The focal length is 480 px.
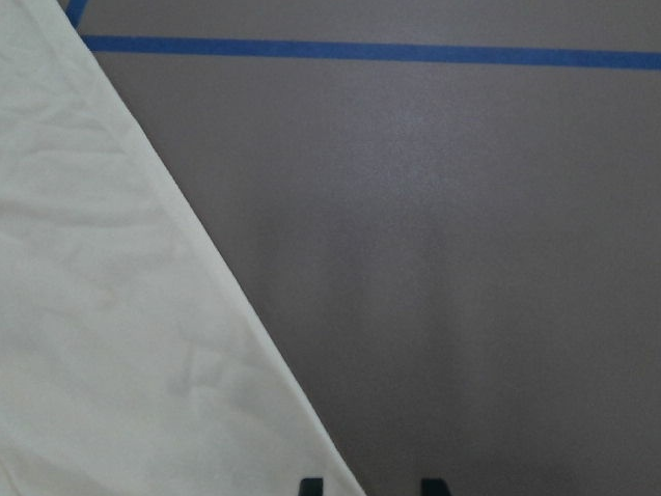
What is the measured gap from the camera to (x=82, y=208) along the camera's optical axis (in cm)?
20.7

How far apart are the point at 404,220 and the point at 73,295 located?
137 millimetres

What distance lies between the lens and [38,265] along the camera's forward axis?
19.8 centimetres

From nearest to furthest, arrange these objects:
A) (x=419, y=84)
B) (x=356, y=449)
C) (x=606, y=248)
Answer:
(x=356, y=449) → (x=606, y=248) → (x=419, y=84)

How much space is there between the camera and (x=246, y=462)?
167 mm

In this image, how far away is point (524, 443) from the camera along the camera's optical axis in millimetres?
165

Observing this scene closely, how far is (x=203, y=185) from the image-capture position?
0.208m

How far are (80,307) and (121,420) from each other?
0.159ft

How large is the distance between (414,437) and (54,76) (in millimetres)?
233

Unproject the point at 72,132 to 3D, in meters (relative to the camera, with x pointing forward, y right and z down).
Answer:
(0.222, -0.119, -0.054)

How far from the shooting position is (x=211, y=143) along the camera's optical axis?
21.6 cm

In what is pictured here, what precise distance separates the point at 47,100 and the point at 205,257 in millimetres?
119

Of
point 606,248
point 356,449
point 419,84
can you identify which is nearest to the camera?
point 356,449

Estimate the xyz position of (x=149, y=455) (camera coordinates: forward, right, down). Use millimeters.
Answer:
(169, -63, 73)

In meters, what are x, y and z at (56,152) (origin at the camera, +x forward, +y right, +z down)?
(0.218, -0.125, -0.044)

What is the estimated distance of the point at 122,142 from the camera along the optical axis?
218 mm

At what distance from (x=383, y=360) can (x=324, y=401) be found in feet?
0.085

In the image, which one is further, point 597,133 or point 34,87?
point 34,87

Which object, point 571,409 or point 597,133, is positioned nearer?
point 571,409

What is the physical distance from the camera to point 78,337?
18.6 cm

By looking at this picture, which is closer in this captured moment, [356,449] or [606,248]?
[356,449]

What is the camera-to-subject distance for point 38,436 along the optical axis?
173 millimetres

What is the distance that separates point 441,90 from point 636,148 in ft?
0.283
